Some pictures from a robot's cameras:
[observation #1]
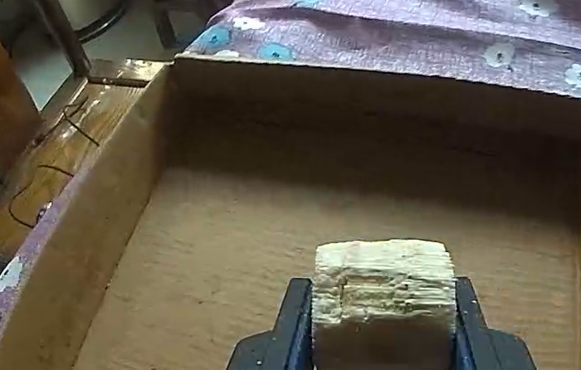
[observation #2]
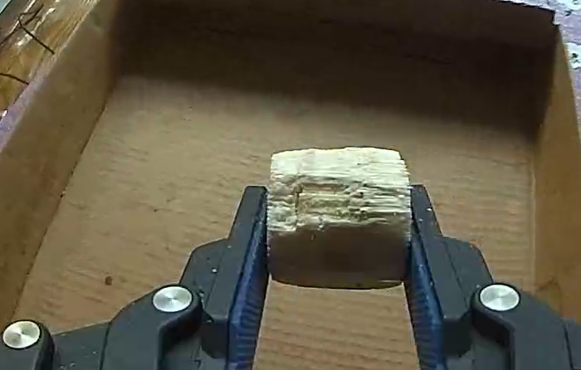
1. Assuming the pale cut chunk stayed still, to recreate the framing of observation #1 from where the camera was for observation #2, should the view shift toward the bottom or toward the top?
Toward the top
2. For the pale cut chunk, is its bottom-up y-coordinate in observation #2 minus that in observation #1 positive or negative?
Positive
